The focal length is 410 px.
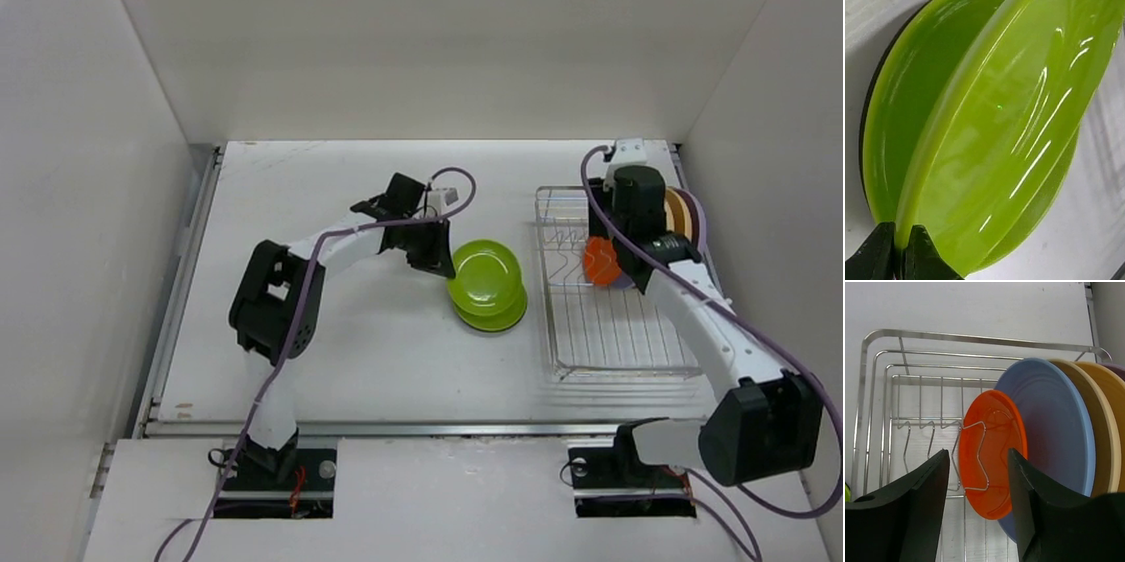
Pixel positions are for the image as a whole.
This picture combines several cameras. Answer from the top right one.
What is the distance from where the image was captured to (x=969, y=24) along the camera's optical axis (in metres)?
0.18

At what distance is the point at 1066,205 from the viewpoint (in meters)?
0.32

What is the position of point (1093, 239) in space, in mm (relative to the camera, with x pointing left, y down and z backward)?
(-90, 85, -356)

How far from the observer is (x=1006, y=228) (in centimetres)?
22.1

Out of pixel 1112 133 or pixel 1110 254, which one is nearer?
pixel 1112 133

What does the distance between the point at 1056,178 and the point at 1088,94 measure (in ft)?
0.16

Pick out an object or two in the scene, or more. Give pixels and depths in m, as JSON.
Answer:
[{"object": "lime green plate", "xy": [1017, 130], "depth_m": 0.209}]

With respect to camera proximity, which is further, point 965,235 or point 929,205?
point 965,235

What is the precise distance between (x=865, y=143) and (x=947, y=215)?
0.177ft

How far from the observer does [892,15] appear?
0.605ft

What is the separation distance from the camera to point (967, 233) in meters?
0.20

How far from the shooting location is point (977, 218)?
0.21 m

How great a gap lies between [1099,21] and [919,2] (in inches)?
3.23

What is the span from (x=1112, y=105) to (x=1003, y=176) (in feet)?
0.49

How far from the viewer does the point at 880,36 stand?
0.18 metres

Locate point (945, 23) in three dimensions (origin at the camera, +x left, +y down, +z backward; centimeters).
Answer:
(1.7, -4.7, -17.3)

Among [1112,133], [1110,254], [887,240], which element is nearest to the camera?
[887,240]

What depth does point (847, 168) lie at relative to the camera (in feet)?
0.60
